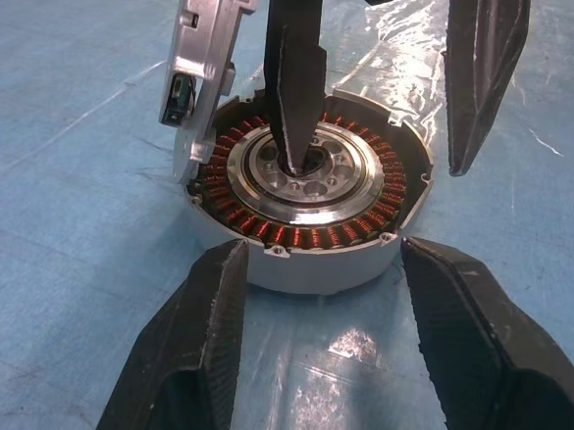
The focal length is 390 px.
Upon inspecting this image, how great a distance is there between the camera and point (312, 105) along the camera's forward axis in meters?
0.15

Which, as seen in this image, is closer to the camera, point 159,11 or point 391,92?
point 391,92

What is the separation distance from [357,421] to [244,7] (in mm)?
116

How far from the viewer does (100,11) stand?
0.29 m

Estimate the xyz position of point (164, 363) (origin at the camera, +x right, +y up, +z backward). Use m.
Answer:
(-0.020, -0.024, -0.062)

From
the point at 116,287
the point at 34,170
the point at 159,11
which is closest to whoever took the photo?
the point at 116,287

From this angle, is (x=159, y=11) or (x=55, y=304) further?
(x=159, y=11)

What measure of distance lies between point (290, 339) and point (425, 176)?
79mm

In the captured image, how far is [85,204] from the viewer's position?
0.16 m

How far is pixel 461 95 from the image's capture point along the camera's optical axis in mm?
95

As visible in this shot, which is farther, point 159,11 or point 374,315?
point 159,11

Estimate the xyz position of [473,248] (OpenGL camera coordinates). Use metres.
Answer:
(0.073, -0.013, -0.151)

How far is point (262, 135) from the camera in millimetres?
159

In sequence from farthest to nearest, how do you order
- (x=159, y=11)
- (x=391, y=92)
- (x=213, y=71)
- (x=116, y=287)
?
(x=159, y=11), (x=391, y=92), (x=116, y=287), (x=213, y=71)

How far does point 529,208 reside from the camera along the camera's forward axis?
0.17m

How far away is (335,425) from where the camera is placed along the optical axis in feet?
0.36

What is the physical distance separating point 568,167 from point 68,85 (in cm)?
27.5

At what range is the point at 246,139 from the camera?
0.16 m

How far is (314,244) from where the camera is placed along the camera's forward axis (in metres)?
0.13

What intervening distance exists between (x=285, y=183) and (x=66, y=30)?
233mm

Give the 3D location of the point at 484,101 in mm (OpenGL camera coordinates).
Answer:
(48, 28, -93)

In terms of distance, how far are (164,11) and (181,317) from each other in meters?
0.30

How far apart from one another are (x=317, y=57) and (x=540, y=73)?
7.95 inches
